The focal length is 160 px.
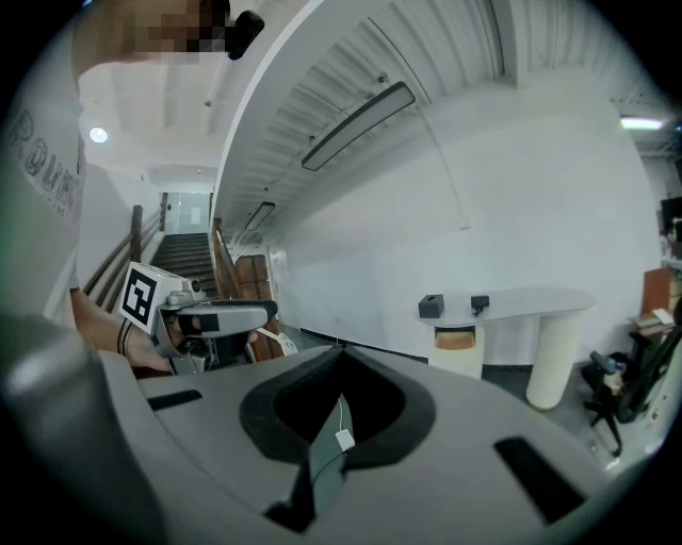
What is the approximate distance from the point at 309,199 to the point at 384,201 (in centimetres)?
140.3

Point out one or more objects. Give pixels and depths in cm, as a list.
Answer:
- drawer (457, 342): 79.0 cm

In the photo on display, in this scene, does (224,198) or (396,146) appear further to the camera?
(224,198)

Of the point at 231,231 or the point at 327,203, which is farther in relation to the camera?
the point at 231,231

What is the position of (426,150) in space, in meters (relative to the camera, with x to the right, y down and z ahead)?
(0.766, -1.082, 1.168)

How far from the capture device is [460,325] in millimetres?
687

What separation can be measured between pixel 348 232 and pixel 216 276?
7.226 ft

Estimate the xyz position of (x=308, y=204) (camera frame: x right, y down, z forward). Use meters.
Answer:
(-0.555, -1.067, 2.518)

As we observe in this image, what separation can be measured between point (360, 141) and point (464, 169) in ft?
3.897

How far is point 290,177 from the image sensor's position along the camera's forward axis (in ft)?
6.946

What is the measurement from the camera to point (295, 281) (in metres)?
3.114

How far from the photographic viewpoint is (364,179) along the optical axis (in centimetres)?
169.8

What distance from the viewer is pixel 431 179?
3.946ft

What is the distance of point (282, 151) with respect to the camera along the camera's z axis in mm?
1568

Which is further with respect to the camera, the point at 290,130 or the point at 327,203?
the point at 327,203

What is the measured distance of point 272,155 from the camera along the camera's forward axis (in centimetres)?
159.1

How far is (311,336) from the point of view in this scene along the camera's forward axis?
2.825 metres

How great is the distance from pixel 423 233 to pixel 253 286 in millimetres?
1391
